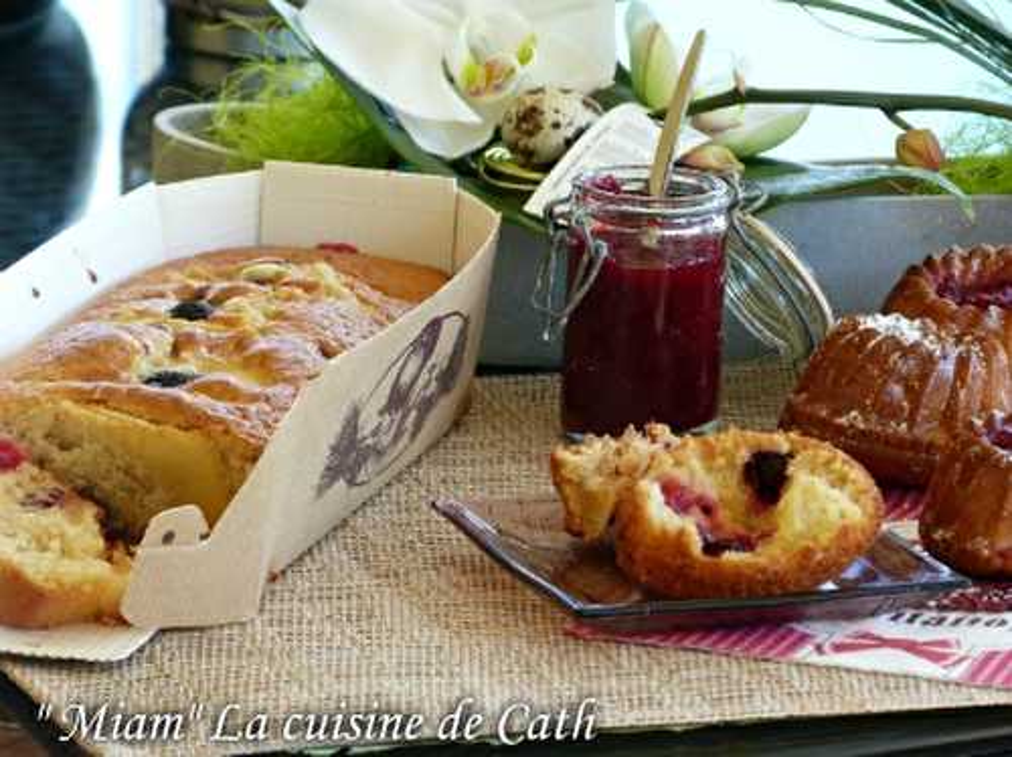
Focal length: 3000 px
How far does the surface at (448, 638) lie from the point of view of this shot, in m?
0.811m
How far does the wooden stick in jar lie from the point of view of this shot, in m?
0.896m
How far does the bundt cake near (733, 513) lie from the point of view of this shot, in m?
0.827m
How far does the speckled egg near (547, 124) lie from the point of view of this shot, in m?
0.989m
